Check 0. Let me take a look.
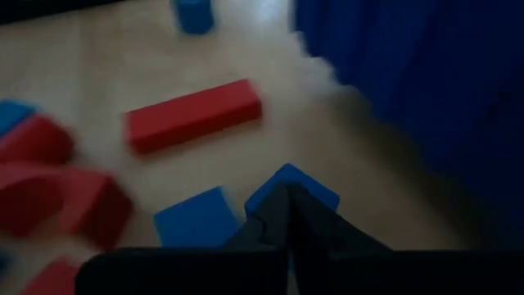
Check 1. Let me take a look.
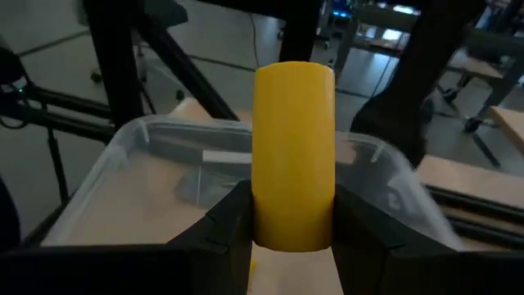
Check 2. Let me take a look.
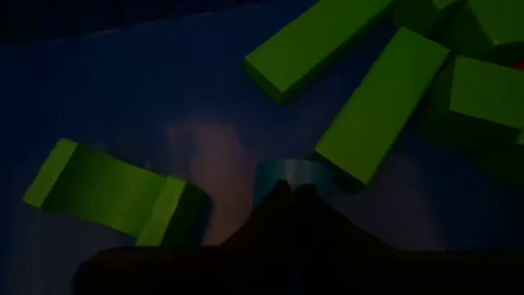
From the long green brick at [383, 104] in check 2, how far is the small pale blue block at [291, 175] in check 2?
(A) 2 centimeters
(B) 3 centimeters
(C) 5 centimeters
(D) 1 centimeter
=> C
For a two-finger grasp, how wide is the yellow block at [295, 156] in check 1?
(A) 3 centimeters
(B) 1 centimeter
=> A
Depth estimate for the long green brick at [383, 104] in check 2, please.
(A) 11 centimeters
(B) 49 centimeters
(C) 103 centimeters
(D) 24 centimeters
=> A
